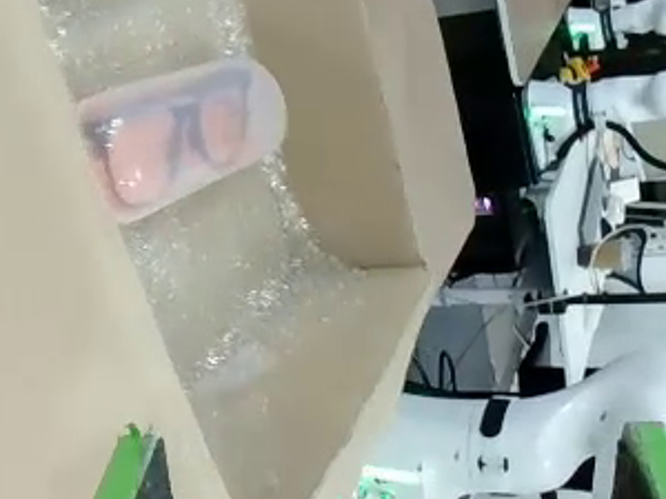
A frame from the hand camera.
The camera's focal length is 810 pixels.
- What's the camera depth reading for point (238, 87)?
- It's roughly 47.2 cm from the lens.
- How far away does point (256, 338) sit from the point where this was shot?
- Around 45.5 cm.
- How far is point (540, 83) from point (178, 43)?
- Straight line: 173.7 cm.
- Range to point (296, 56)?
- It's 47.9 cm away.
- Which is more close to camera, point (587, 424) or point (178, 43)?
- Point (178, 43) is closer to the camera.
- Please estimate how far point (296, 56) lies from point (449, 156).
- It comes to 42.6 cm.
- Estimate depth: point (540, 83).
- The camera is 201.9 cm from point (540, 83).
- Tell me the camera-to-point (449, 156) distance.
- Somewhere near 87.7 cm.
